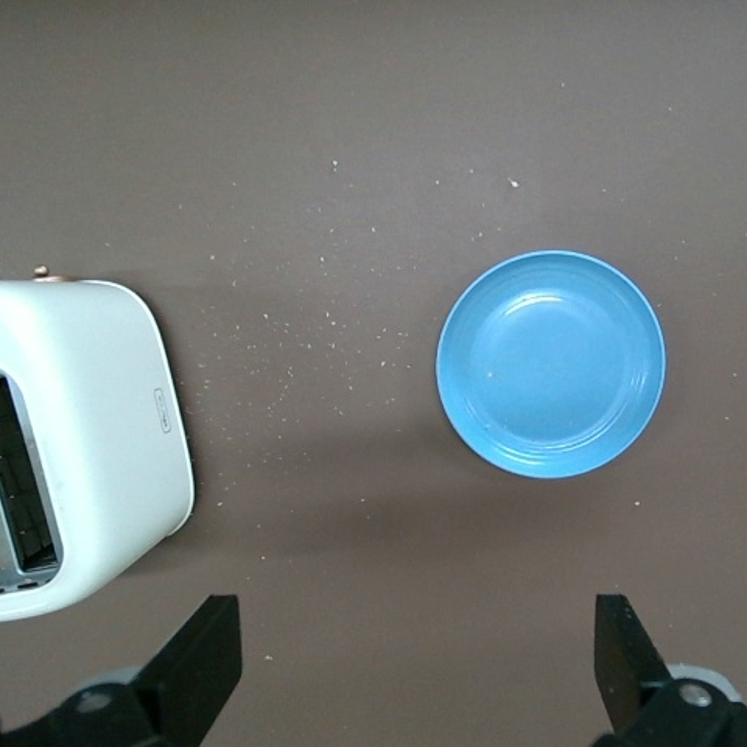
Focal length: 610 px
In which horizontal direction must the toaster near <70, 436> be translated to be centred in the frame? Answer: right
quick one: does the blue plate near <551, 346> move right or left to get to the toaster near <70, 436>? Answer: left
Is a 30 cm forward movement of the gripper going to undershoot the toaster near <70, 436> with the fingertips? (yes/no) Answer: no
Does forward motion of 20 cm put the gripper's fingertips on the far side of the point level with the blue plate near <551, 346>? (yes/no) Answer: no
